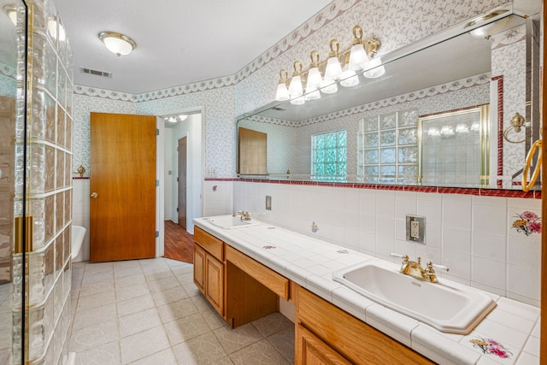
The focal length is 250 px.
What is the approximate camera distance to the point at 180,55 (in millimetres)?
2584

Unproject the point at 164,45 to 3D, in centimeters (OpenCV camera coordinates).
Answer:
(-106, -134, 241)

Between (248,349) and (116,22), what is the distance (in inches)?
109

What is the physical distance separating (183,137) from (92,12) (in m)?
3.23

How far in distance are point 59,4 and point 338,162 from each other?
7.76 ft

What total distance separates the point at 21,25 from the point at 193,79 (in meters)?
2.62

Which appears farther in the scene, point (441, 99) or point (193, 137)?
point (193, 137)

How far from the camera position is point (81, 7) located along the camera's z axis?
6.12ft

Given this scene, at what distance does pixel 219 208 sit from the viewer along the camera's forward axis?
9.98 feet

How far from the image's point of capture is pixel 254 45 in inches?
94.4

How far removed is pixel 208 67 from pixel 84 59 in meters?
1.34

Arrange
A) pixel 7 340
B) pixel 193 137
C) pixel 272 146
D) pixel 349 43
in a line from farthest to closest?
pixel 193 137, pixel 272 146, pixel 349 43, pixel 7 340

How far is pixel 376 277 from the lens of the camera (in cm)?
125

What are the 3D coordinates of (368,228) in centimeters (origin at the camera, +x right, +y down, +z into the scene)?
(56, 27, 144)

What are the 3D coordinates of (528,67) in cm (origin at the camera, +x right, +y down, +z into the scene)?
(94, -42, 91)

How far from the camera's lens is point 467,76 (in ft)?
3.47

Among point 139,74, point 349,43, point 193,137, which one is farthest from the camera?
point 193,137

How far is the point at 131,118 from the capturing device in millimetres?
3420

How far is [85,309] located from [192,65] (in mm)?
2642

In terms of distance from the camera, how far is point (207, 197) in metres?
3.10

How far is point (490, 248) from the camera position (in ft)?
3.25

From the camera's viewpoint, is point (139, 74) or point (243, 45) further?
point (139, 74)

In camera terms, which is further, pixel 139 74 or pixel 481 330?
pixel 139 74
